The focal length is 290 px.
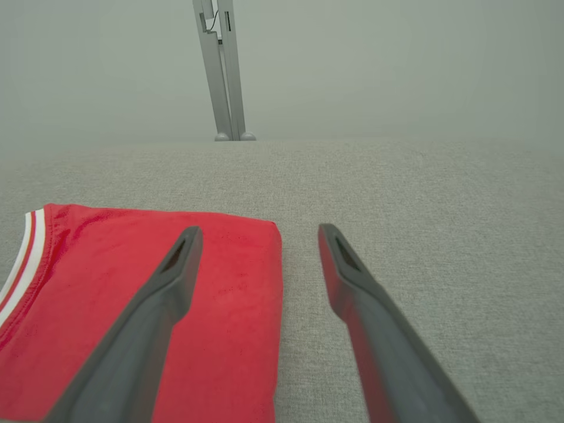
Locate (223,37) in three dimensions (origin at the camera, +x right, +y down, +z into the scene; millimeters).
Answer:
(-123, -367, 594)

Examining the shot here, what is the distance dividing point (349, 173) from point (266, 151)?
0.400 feet

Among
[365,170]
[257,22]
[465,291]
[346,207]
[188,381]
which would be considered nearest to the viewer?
[188,381]

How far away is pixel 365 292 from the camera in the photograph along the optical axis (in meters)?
0.08

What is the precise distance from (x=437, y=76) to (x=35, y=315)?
0.76 metres

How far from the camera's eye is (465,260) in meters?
0.26

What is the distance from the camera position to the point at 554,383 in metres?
0.19

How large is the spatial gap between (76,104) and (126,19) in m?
0.28

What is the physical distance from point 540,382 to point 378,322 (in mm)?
203

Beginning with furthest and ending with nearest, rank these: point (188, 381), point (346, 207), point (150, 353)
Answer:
point (346, 207), point (188, 381), point (150, 353)

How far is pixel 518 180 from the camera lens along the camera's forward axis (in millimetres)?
351

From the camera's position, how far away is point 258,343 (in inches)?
6.97

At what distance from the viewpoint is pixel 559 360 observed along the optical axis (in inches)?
7.97

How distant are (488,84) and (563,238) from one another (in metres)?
0.49

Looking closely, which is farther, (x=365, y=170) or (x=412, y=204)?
(x=365, y=170)

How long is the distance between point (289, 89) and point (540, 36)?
48.9 centimetres

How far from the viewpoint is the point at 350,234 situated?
27.8 cm

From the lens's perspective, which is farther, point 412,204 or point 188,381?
point 412,204

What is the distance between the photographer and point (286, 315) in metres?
0.22

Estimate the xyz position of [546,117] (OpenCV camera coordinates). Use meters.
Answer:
(0.586, -0.209, 0.681)

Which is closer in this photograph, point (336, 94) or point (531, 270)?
point (531, 270)

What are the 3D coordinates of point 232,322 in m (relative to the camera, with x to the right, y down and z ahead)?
(-0.032, 0.071, 0.183)

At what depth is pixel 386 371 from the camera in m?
0.06
